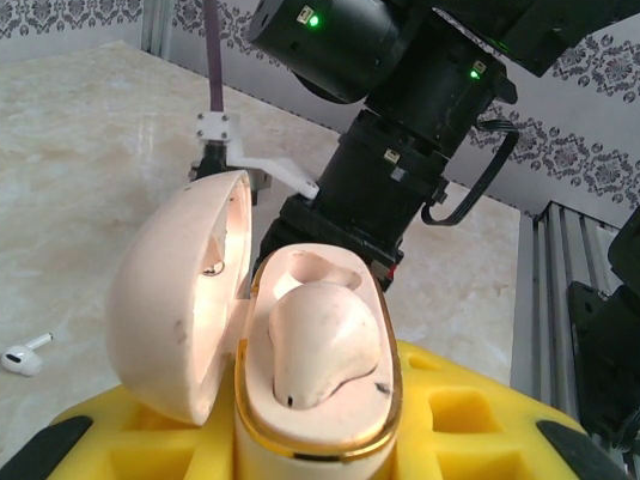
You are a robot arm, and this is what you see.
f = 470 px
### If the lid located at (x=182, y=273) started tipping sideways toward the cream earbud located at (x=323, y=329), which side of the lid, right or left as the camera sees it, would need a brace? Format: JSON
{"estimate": "right"}

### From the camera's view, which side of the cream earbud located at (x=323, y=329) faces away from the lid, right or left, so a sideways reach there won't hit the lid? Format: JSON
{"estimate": "right"}

